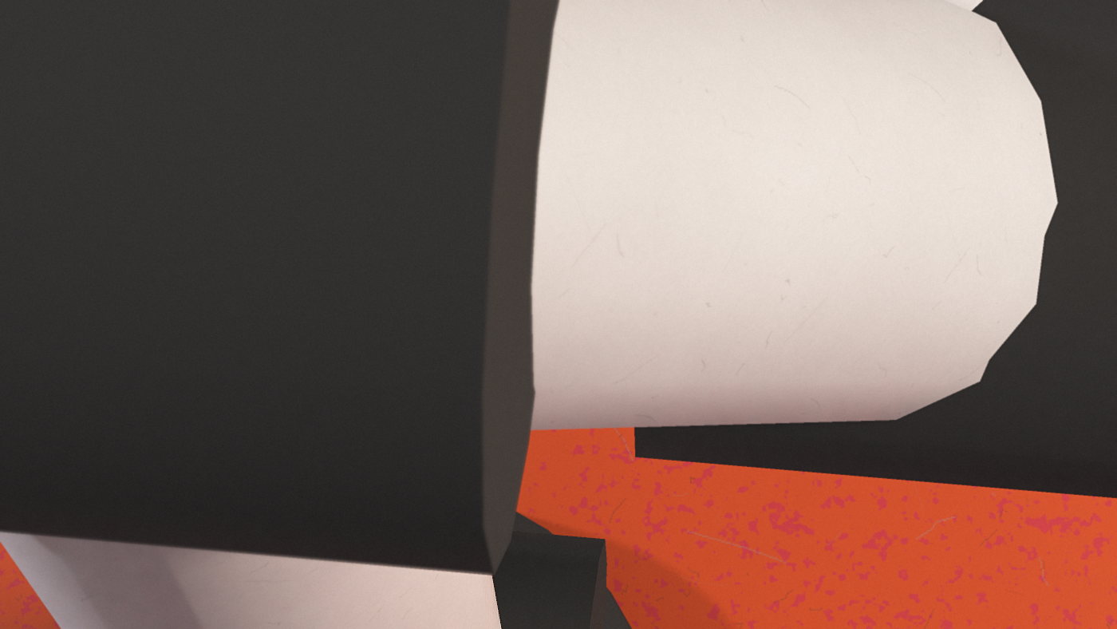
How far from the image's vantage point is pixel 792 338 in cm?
38.9

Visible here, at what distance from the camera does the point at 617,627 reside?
70.2 centimetres

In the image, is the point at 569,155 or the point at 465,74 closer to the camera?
the point at 465,74

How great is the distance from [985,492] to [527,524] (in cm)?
11.8

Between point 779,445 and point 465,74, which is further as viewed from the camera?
point 779,445

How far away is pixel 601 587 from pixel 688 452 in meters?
0.130

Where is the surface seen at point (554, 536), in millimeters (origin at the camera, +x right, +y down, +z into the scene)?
(-1, 45, 592)

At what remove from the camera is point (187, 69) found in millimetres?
281

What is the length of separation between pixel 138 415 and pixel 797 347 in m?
0.124

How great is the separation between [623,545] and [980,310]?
325 mm

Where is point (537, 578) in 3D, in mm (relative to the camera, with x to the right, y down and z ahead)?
(-4, 51, 567)

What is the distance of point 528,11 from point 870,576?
17.73 inches

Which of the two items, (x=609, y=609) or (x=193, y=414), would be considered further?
(x=609, y=609)

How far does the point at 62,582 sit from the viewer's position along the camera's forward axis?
0.383 m

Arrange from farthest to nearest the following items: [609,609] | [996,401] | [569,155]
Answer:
1. [609,609]
2. [996,401]
3. [569,155]

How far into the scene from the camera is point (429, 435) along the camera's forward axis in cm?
28.9

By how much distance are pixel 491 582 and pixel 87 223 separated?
9.33 inches

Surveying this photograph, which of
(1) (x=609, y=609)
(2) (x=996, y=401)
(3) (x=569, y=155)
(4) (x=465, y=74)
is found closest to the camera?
(4) (x=465, y=74)

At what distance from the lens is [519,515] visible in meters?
0.709

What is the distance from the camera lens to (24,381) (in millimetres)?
290

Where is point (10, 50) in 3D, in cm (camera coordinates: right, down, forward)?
(-5.3, -2.5, 28.2)

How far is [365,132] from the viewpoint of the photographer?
0.279 metres

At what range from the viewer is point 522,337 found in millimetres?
329
